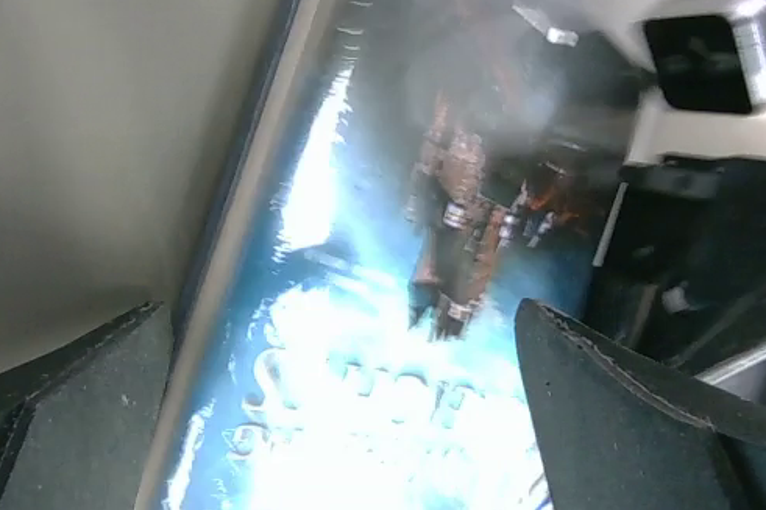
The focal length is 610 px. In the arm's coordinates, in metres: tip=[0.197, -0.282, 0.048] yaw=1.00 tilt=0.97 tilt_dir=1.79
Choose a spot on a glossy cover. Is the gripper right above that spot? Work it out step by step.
Glossy cover: at (354, 462)
Where the gripper would land: (249, 282)
Error right in the picture ≈ 0.039 m
Error up in the picture ≈ -0.076 m
Picture right, in the arm's axes = (cos(yaw), sin(yaw)) = (cos(1.00), sin(1.00)) = (0.540, 0.841)
Picture up, in the arm's axes = (-sin(yaw), cos(yaw)) = (-0.841, 0.540)
Move = error right · picture right + error up · picture up = 0.039 · (0.540, 0.841) + (-0.076) · (-0.841, 0.540) = (0.085, -0.008) m
Target = tip + move = (0.197, -0.282) + (0.085, -0.008) = (0.282, -0.290) m
Length of the move = √(0.085² + (-0.008)²) = 0.085 m
Lined up (within 0.02 m)? 0.085 ≥ 0.02, so no
